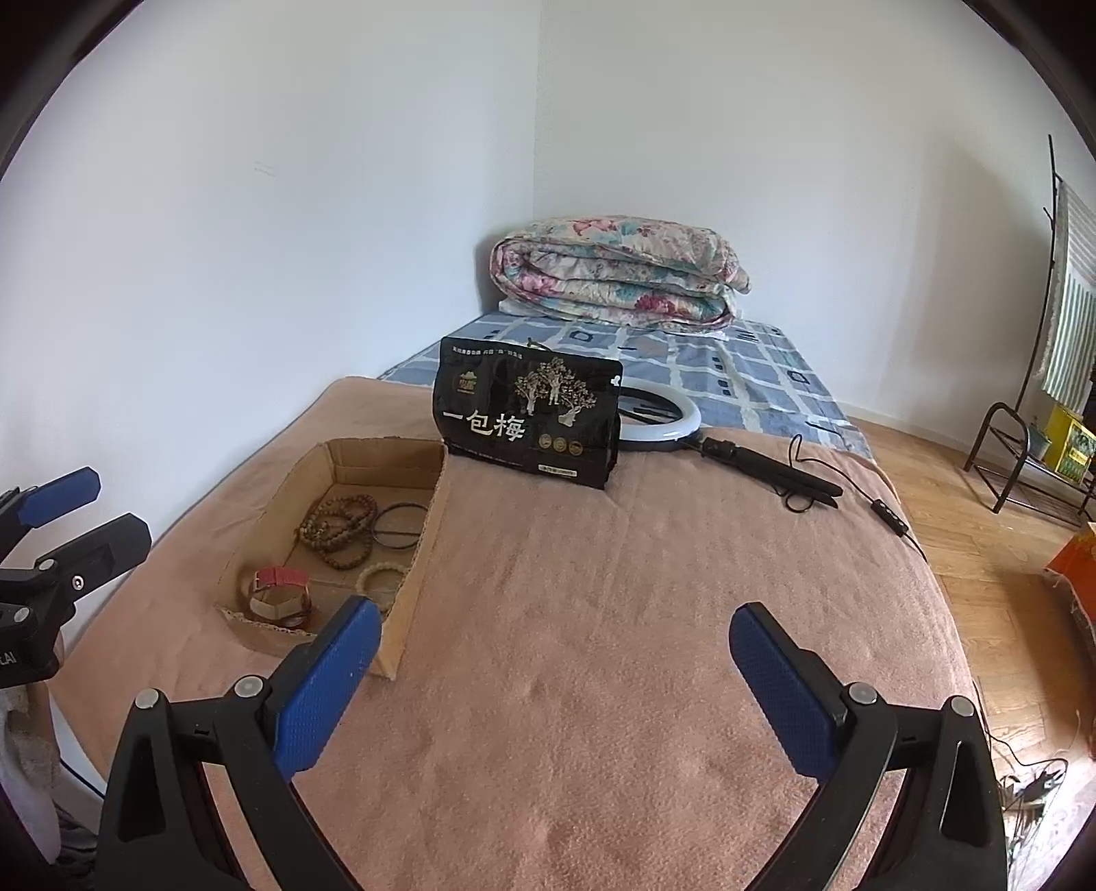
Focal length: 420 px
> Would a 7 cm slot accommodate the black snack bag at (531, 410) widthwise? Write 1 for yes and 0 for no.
0
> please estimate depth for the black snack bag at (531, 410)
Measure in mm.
Looks like 493 mm.
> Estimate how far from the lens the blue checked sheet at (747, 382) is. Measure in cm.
I'd say 84.4 cm.
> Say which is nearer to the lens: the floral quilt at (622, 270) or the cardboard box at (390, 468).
The cardboard box is in front.
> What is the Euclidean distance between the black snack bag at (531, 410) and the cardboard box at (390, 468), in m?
It's about 0.180 m.
